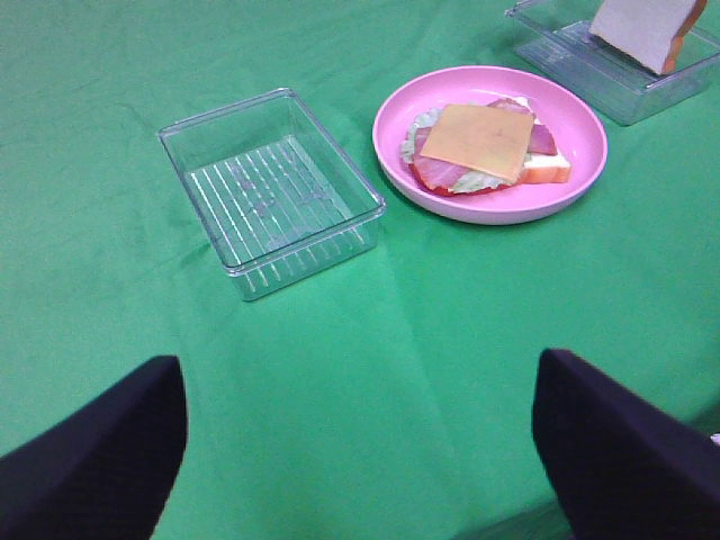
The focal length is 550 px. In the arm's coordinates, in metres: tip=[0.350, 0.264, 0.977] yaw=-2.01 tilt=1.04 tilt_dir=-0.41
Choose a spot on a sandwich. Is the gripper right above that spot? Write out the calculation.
Sandwich: at (477, 141)
Where the gripper would land: below the picture
Offset right in the picture ~ 0.104 m
Offset up in the picture ~ 0.332 m
Picture right, in the arm's axes = (cos(yaw), sin(yaw)) = (cos(-2.01), sin(-2.01)) = (-0.425, -0.905)
Picture up, in the arm's axes = (-sin(yaw), cos(yaw)) = (0.905, -0.425)
Move = offset right * picture right + offset up * picture up = 0.104 * (-0.425, -0.905) + 0.332 * (0.905, -0.425) = (0.256, -0.235) m
Goal = tip + move = (0.350, 0.264) + (0.256, -0.235) = (0.606, 0.029) m
Distance to move = sqrt(0.256**2 + (-0.235)**2) = 0.348 m
Lined up (within 0.02 m)? 0.348 >= 0.02, so no
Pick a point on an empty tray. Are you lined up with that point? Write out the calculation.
Empty tray: at (270, 186)
Where the gripper would land: below the picture
Offset right in the picture ~ -0.085 m
Offset up in the picture ~ 0.317 m
Picture right, in the arm's axes = (cos(yaw), sin(yaw)) = (cos(-2.01), sin(-2.01)) = (-0.425, -0.905)
Picture up, in the arm's axes = (-sin(yaw), cos(yaw)) = (0.905, -0.425)
Move = offset right * picture right + offset up * picture up = -0.085 * (-0.425, -0.905) + 0.317 * (0.905, -0.425) = (0.323, -0.058) m
Goal = tip + move = (0.350, 0.264) + (0.323, -0.058) = (0.673, 0.206) m
Distance to move = sqrt(0.323**2 + (-0.058)**2) = 0.328 m
Lined up (within 0.02 m)? 0.328 >= 0.02, so no
